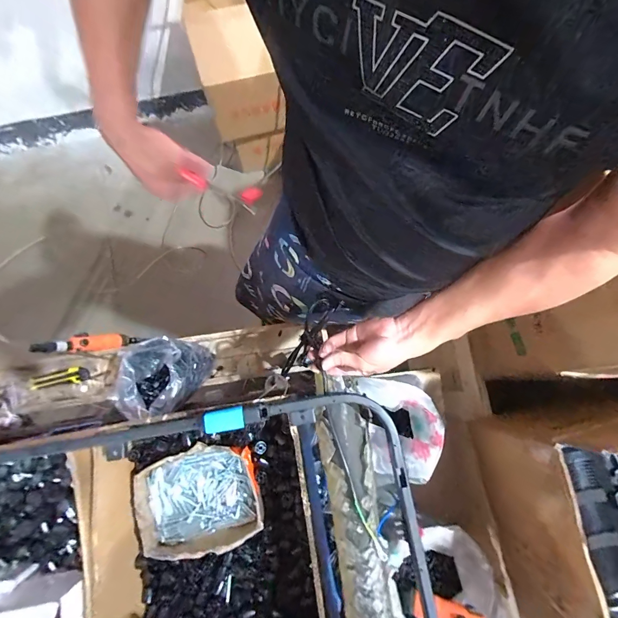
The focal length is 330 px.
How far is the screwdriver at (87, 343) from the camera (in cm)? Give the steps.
Edge pixels: (30, 345), (141, 341)
Actual span across the line of sight ≈ 27.5 cm
Apparent span = √((141 - 30)² + (345 - 341)²) = 111 px
Distance from the camera = focal length · actual span / apparent span = 330 · 27.5 / 111 = 81.8 cm
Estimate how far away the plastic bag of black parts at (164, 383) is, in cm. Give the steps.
Edge pixels: (116, 372), (212, 371)
Actual span across the line of sight ≈ 21.7 cm
Apparent span = √((212 - 116)² + (372 - 371)²) = 96 px
Distance from the camera = focal length · actual span / apparent span = 330 · 21.7 / 96 = 74.6 cm
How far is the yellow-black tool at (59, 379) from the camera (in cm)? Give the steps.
Edge pixels: (29, 382), (90, 373)
Actual span across the line of sight ≈ 15.3 cm
Apparent span = √((90 - 29)² + (382 - 373)²) = 62 px
Distance from the camera = focal length · actual span / apparent span = 330 · 15.3 / 62 = 81.4 cm
